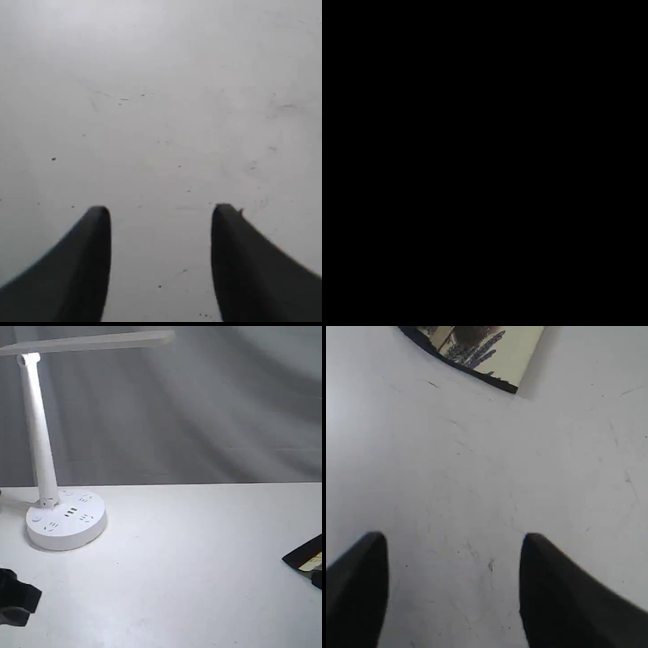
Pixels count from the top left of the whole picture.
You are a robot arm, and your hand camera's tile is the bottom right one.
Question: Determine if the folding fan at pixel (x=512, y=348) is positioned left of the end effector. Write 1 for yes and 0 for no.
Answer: 0

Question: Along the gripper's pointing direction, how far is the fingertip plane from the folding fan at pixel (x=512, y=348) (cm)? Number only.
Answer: 17.4

